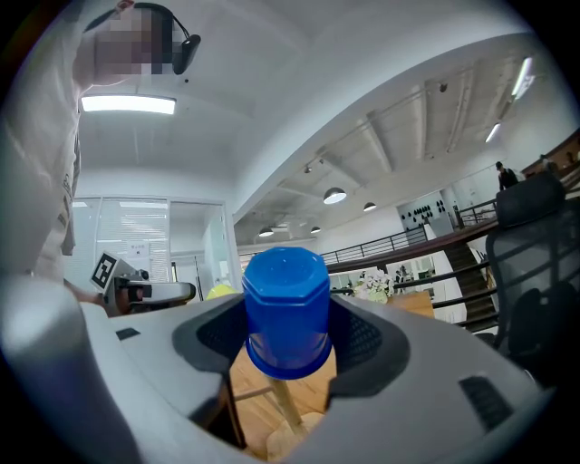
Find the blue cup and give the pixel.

(286, 313)

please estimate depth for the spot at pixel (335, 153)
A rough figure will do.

3.6 m.

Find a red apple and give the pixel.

Not in this picture.

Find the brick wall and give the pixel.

Not in the image.

